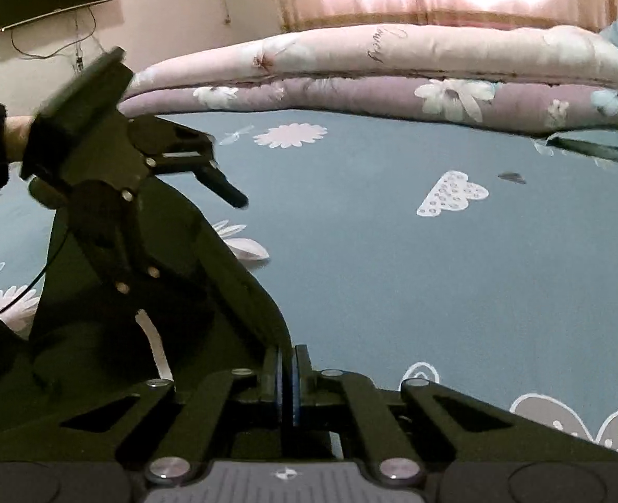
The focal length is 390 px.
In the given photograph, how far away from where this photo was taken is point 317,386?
0.335 ft

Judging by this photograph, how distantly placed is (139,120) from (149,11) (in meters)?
2.24

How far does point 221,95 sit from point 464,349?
3.386ft

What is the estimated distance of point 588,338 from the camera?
0.23 meters

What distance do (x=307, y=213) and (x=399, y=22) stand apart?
2.07 meters

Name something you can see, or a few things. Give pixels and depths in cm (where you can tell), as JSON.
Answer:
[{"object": "blue bedsheet", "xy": [403, 271], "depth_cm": 33.6}, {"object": "black garment", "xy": [181, 229]}]

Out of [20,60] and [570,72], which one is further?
[20,60]

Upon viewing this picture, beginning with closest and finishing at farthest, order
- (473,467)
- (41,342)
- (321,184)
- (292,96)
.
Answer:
(473,467)
(41,342)
(321,184)
(292,96)

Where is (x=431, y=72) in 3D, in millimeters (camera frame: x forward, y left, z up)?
(709, -252, 365)

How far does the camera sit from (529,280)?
299 mm

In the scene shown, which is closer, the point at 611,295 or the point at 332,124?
the point at 611,295

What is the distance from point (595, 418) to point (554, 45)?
25.94 inches

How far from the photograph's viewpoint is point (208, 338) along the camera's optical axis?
27.2cm

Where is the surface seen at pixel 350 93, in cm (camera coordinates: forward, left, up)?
(81.5, -9.4, 35.2)

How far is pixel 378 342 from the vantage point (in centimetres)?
27.1

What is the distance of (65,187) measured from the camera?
235mm

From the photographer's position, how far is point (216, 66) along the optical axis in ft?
3.45

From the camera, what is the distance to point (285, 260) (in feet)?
1.24
